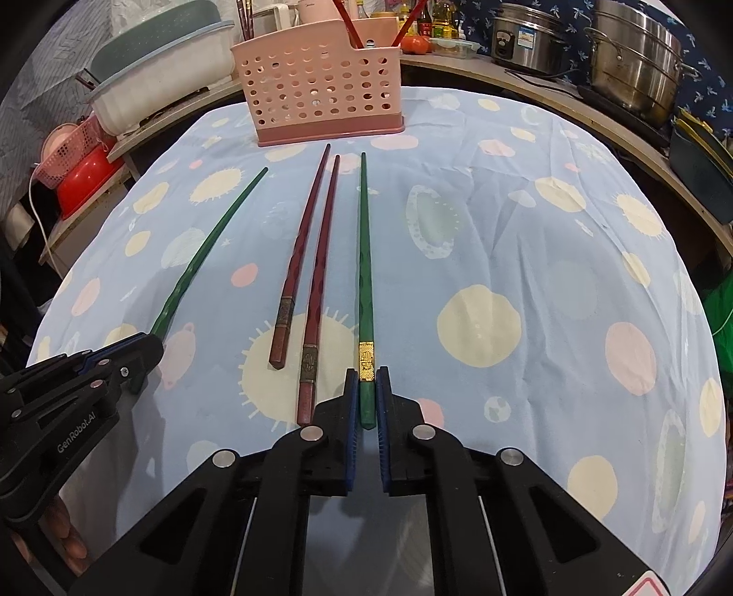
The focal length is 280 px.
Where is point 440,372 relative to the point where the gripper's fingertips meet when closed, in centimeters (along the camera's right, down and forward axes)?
(3.3, -0.6, 0.1)

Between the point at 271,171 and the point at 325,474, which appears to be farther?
the point at 271,171

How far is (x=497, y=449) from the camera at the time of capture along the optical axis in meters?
0.105

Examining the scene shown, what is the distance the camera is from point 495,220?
181 millimetres

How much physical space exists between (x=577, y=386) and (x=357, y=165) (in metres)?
0.242

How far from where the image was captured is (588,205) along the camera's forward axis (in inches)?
7.26

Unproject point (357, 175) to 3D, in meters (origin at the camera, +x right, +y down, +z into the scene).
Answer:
(-0.010, -0.115, 0.227)

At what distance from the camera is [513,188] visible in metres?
0.201

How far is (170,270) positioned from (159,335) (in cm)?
6.4

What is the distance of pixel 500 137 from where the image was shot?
265 millimetres

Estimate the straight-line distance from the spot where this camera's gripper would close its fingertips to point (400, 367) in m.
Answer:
0.017

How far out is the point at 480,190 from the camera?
202mm

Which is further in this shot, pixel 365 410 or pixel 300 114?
pixel 300 114

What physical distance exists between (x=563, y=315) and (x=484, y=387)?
6.8 centimetres

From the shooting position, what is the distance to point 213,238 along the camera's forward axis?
200mm

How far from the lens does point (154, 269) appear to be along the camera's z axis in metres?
0.189

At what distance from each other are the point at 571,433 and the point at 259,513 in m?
0.135

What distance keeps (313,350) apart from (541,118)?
1.491 ft

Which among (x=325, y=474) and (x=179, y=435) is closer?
(x=325, y=474)

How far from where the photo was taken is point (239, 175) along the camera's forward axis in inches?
10.13

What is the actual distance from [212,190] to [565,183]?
353mm

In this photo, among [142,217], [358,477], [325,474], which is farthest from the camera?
[142,217]

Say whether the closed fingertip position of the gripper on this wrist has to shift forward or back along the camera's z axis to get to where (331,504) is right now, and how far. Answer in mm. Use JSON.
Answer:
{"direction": "back", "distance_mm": 31}

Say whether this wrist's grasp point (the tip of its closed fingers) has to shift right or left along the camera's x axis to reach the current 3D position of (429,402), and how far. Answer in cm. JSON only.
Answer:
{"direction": "right", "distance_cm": 2.7}

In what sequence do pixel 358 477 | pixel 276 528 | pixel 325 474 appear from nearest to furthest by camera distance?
pixel 276 528
pixel 325 474
pixel 358 477

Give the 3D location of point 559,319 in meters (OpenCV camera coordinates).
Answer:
(0.109, 0.006, 0.136)

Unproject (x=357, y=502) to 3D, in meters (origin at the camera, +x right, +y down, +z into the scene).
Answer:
(-0.005, 0.080, 0.098)
